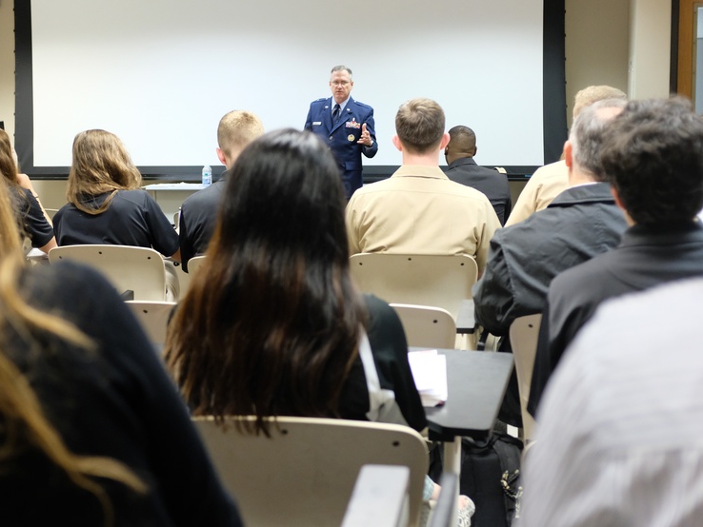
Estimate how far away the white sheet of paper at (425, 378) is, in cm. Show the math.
Endpoints: (426, 349), (432, 407)
Actual size ≈ 12.4 cm
Apparent size = √((432 − 426)² + (407 − 349)²) = 58 px
Focal length ≈ 820 px
Depth = focal length × actual size ÷ apparent size = 820 × 12.4 ÷ 58 = 175.3 cm
